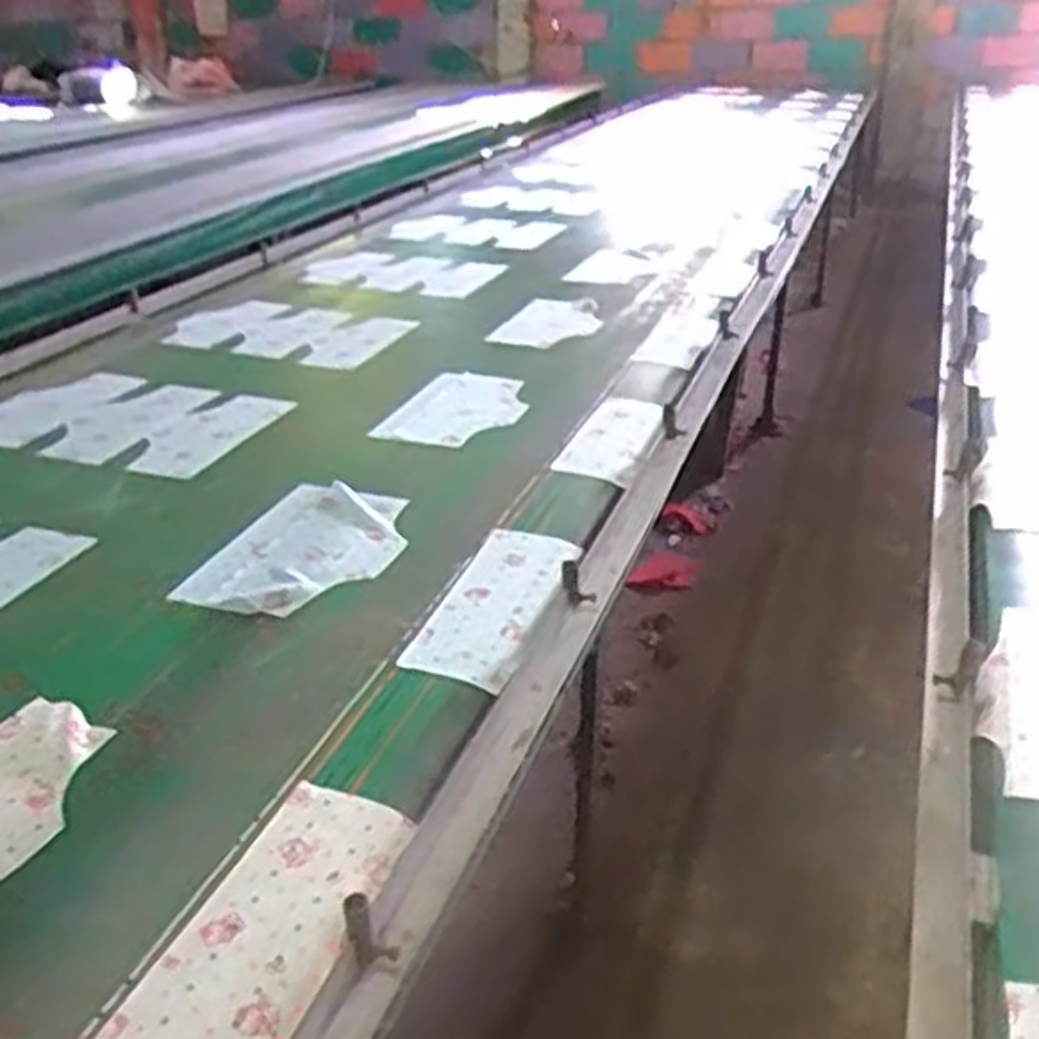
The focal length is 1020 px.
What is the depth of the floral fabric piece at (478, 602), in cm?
123.5
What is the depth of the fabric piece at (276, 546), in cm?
135.1
